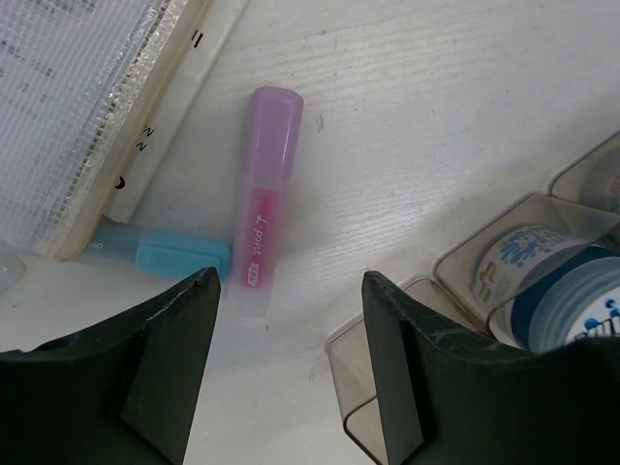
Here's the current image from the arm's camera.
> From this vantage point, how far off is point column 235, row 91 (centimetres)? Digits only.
18.4
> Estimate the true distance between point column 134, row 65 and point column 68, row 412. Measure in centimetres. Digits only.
14.6
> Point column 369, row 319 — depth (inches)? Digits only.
5.1
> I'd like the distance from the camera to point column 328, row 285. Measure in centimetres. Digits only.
21.8
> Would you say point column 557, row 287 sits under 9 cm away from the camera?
No
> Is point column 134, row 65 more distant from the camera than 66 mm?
Yes
